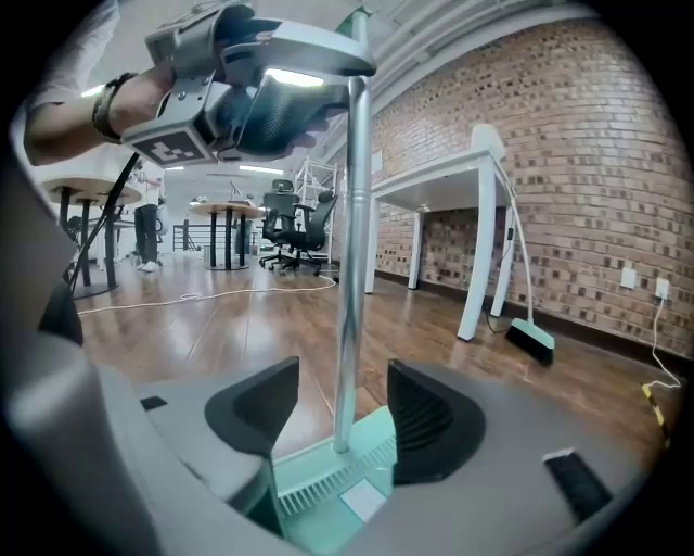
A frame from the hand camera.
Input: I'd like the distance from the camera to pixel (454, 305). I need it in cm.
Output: Approximately 93.6 centimetres.
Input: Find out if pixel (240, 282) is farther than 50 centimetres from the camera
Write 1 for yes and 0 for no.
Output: 1
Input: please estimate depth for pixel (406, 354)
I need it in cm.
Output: Approximately 44.6 centimetres.
